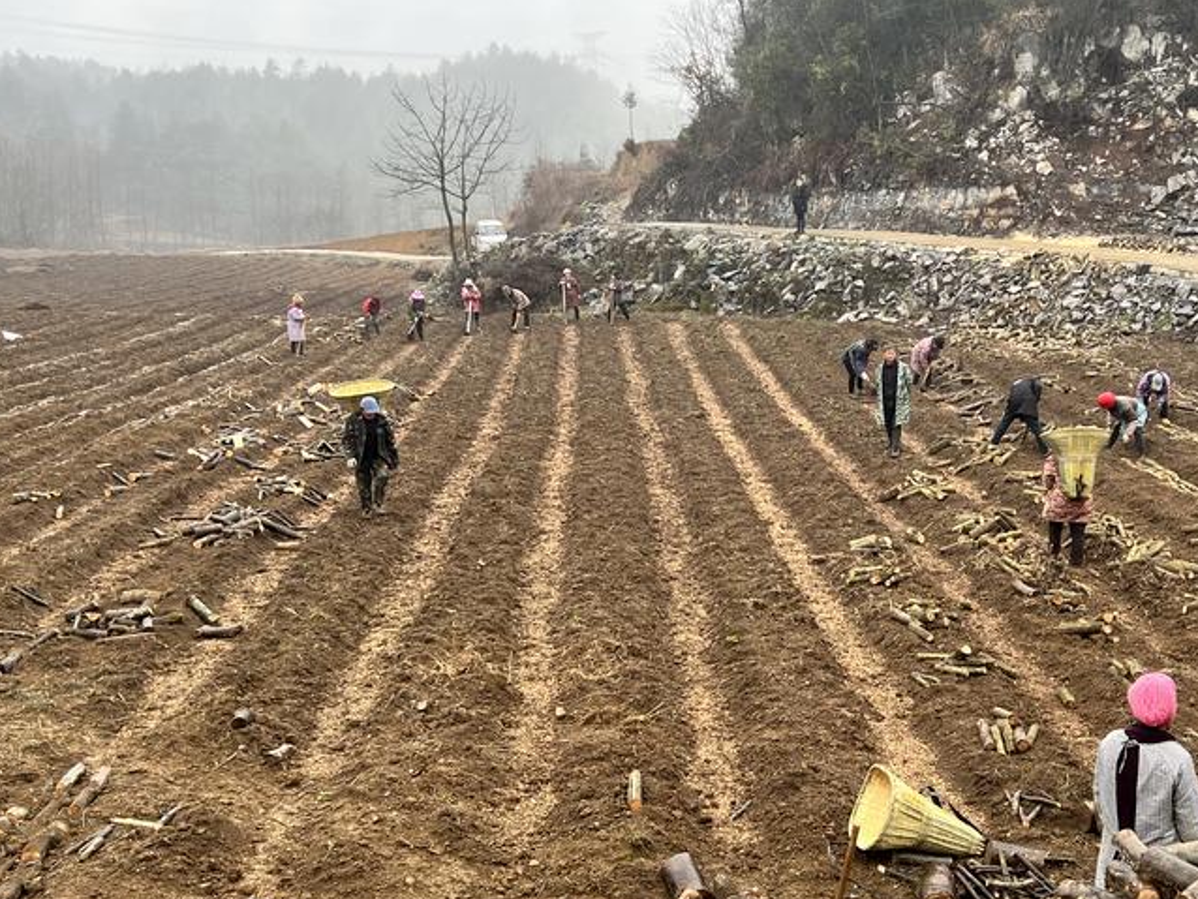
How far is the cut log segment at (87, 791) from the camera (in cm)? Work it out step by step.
Opposite edges: (109, 767), (70, 817)
Physical size ≈ 44.9 cm
Size in pixels = √((109 - 70)² + (817 - 767)²) = 63 px
Focal length ≈ 1070 px
Depth = focal length · physical size / size in pixels = 1070 · 44.9 / 63 = 762.6 cm
